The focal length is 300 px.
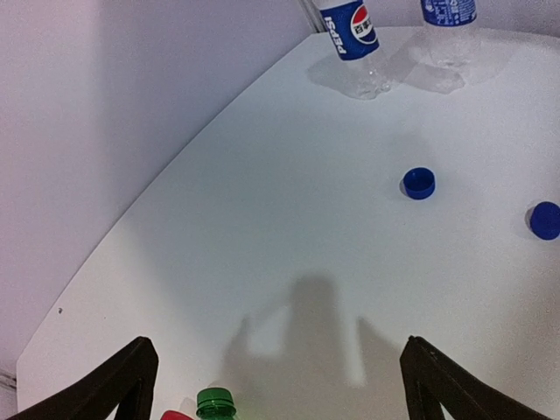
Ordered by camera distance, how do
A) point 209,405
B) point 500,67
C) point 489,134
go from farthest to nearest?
1. point 500,67
2. point 489,134
3. point 209,405

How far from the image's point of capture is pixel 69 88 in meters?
0.409

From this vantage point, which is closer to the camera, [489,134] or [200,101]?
[489,134]

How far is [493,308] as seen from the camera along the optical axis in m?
0.166

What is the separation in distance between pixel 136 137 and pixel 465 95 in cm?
55.0

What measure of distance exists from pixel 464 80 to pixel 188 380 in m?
0.478

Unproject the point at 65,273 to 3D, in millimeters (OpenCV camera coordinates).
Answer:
(-437, 140, 493)

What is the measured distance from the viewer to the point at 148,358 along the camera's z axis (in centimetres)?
8.7

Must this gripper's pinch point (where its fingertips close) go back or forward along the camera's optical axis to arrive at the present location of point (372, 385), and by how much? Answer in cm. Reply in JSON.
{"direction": "forward", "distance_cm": 8.5}

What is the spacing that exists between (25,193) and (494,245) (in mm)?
668

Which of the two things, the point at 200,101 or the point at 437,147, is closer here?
the point at 437,147

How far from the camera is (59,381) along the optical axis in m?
0.330

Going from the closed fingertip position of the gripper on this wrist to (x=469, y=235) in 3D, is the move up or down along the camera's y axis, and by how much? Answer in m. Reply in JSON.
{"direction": "up", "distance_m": 0.028}

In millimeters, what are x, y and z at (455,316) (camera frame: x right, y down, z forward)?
(128, 80, 178)

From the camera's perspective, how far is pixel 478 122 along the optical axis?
269 mm

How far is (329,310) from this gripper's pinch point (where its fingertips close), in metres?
0.150

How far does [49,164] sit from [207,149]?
303 millimetres

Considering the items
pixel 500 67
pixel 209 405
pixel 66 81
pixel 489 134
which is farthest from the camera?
pixel 66 81

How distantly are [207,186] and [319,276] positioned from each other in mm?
249

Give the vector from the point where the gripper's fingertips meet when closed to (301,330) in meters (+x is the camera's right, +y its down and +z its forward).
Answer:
(0.019, 0.051, 0.140)

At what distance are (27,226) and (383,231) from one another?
59.0cm

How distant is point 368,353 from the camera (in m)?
0.195

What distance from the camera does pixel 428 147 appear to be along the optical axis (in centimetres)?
28.4

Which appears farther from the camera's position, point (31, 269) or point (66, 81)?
point (31, 269)

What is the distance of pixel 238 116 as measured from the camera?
0.545 m

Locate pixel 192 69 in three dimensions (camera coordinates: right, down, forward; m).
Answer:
(-0.175, -0.275, 0.545)

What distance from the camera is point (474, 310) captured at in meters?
0.173
